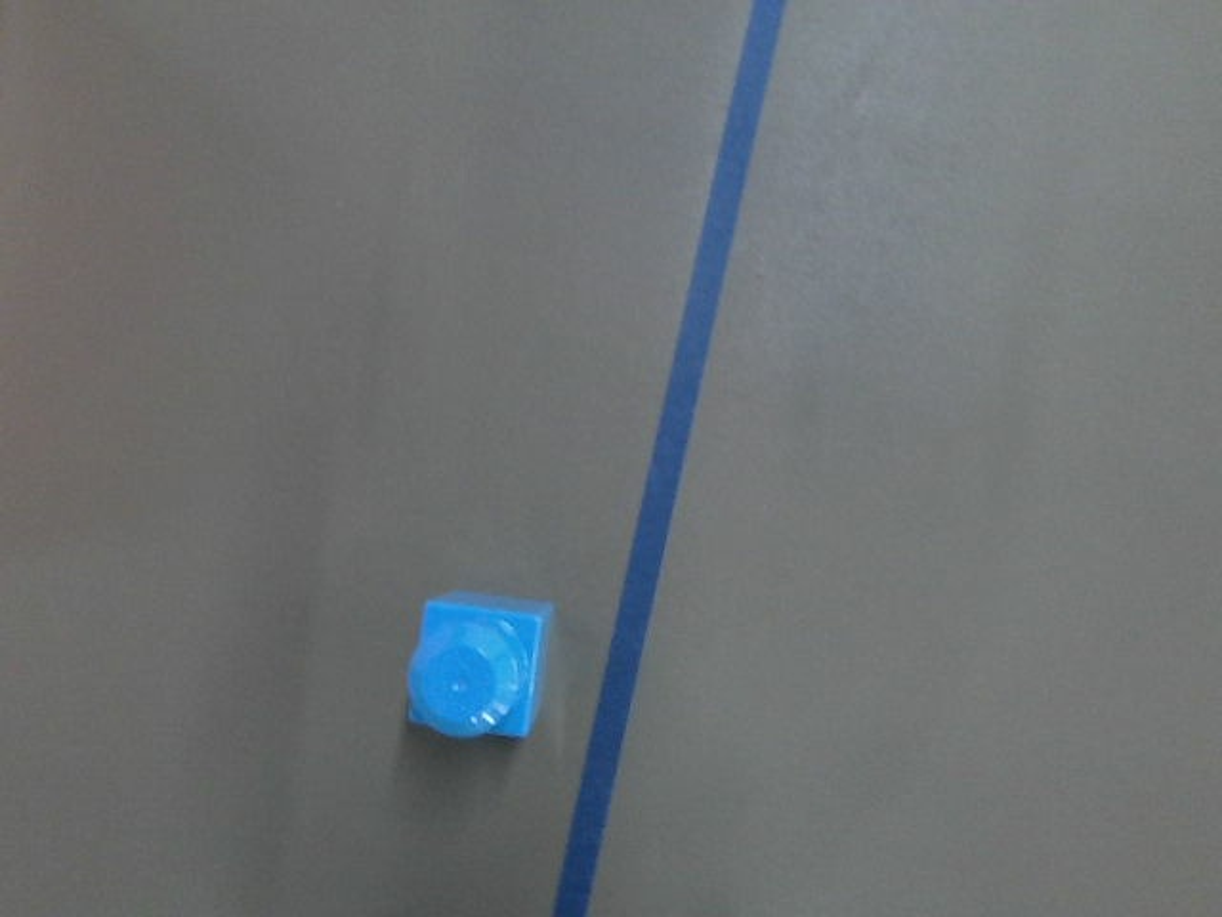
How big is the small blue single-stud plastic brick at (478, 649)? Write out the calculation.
Actual span ≈ 3.9 cm
Endpoints: (467, 736), (486, 594)
Span in the image = √((486 - 467)² + (736 - 594)²) = 143 px
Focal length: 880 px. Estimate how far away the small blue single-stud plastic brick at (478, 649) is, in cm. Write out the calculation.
Distance = focal length · actual span / span in the image = 880 · 3.9 / 143 = 24.0 cm
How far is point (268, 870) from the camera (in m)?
0.244
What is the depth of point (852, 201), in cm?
26.0
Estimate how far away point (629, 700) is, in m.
0.247
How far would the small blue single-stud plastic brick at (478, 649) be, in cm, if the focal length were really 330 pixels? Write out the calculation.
Distance = focal length · actual span / span in the image = 330 · 3.9 / 143 = 9.0 cm
